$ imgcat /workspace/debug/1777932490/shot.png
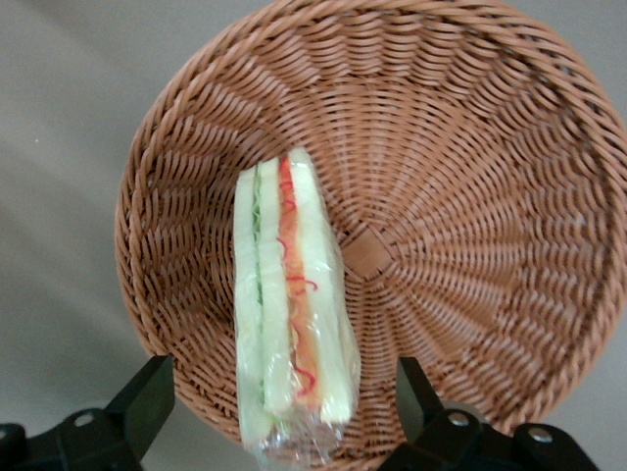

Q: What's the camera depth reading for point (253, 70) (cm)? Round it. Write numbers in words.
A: Twenty centimetres.
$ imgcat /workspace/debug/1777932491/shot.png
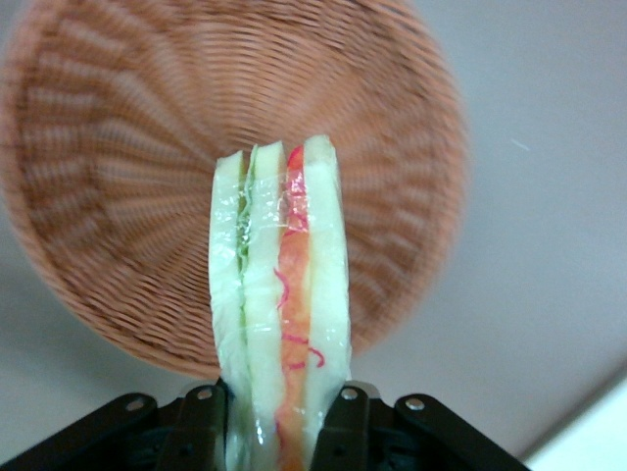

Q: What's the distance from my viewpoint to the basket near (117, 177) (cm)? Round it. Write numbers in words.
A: Twenty-eight centimetres.
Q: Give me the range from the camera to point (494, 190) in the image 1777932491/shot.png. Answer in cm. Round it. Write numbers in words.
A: Thirty centimetres.
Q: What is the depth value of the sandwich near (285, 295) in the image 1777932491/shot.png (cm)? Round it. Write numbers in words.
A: Twelve centimetres.
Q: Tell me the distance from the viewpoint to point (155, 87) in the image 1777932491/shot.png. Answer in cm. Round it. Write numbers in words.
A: Twenty-six centimetres.
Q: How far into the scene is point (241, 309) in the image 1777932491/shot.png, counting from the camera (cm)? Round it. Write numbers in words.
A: Twelve centimetres.
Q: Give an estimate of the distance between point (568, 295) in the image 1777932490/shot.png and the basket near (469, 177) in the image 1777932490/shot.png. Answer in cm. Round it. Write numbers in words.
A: Nine centimetres.
